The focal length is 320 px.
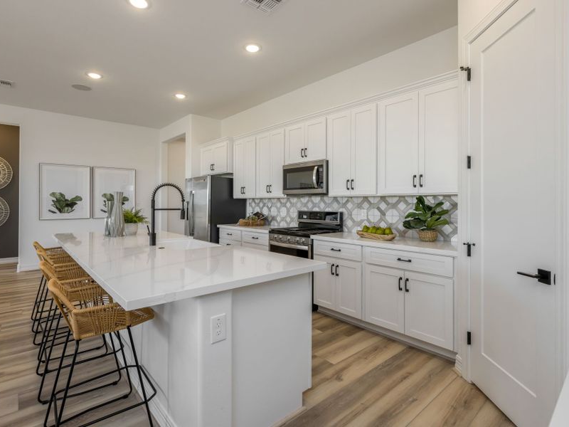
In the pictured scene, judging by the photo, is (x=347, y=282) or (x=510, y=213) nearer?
(x=510, y=213)

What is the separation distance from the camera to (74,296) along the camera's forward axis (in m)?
1.87

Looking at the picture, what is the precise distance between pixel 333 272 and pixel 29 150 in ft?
18.9

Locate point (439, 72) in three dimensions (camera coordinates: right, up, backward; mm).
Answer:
(1518, 1371, -3075)

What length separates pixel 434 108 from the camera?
2.71 m

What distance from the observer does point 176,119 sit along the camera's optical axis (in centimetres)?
614

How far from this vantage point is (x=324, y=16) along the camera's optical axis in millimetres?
2772

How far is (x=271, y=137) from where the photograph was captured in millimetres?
4419

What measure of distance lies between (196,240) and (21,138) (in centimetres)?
460

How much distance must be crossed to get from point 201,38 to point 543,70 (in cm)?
287

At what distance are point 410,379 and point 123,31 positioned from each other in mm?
3864

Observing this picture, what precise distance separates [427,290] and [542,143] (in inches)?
53.6

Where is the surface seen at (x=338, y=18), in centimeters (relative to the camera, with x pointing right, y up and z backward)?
(48, 173, -281)

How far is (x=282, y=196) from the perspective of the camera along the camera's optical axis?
4391mm

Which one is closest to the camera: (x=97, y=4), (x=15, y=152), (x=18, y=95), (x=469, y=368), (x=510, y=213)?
(x=510, y=213)

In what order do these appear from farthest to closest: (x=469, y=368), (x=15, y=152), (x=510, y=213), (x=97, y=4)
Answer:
(x=15, y=152), (x=97, y=4), (x=469, y=368), (x=510, y=213)

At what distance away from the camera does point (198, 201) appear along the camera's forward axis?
17.3ft

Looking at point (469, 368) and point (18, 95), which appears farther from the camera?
point (18, 95)

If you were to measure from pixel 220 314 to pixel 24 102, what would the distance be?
5.94 metres

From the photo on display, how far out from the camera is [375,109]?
3155 millimetres

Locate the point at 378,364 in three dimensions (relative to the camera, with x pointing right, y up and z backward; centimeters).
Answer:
(71, -113, -238)

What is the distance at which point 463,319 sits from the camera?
218 cm
